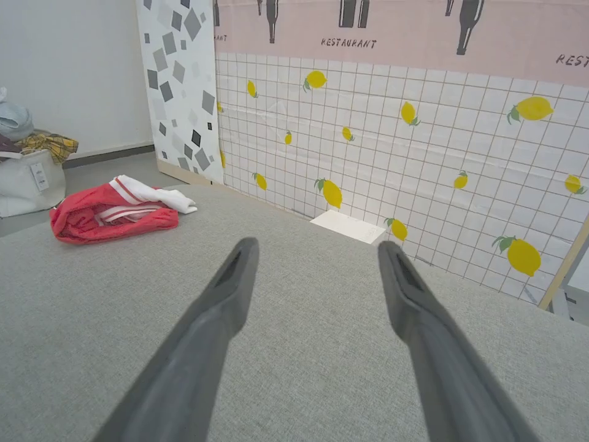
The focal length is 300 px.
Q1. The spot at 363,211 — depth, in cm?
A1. It's about 102.9 centimeters away.

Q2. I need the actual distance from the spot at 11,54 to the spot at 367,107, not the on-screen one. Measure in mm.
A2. It comes to 1720 millimeters.

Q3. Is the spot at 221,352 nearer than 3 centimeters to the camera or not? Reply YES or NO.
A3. NO

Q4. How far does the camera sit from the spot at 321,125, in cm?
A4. Looks like 100.9 centimeters.

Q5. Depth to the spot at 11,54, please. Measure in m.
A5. 1.422 meters or so.

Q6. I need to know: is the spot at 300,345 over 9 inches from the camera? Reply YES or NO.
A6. YES

